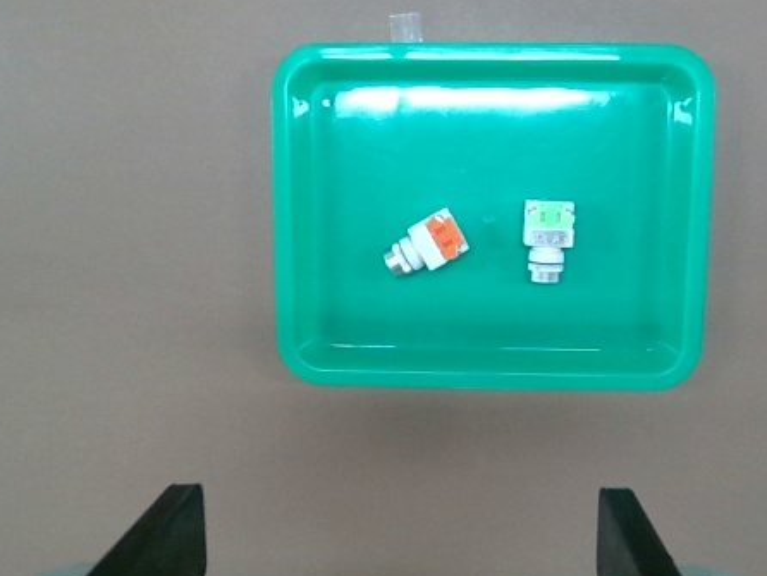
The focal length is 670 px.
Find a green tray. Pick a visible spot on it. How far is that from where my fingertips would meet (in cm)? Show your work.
Where the fingertips would meet: at (403, 501), depth ≈ 16.4 cm
Green tray: at (392, 134), depth ≈ 53.1 cm
Forward = object depth - fingertip depth = 53.1 - 16.4 = 36.7 cm
Right of the fingertips ≈ -3.2 cm
Down from the fingertips ≈ -15.4 cm
Straight-line distance = sqrt(forward^2 + right^2 + down^2) = sqrt(36.7^2 + (-3.2)^2 + (-15.4)^2) = 39.9 cm
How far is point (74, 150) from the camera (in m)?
0.539
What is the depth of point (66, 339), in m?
0.558
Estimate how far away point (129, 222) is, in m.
0.545
